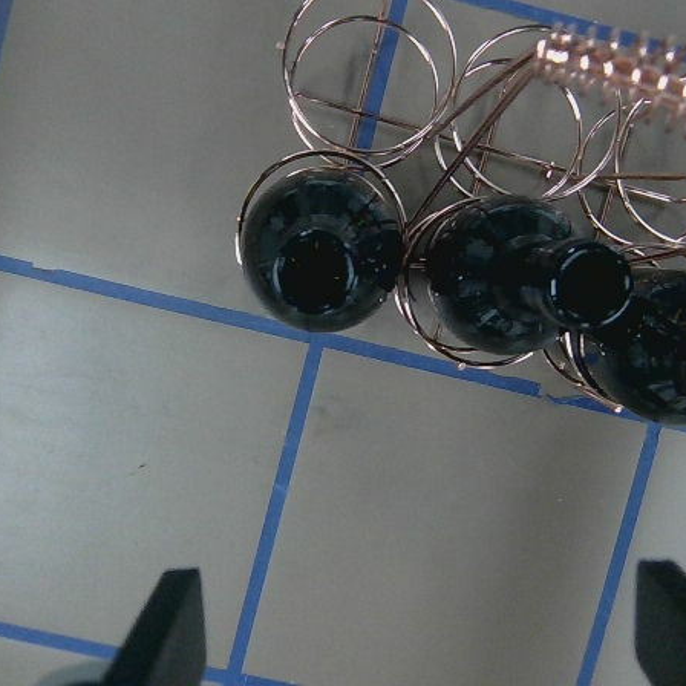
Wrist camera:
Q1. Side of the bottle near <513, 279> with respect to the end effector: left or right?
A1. right

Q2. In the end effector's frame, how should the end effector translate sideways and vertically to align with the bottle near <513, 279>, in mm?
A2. right 47; up 60

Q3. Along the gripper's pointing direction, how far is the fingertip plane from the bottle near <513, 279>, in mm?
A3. 123

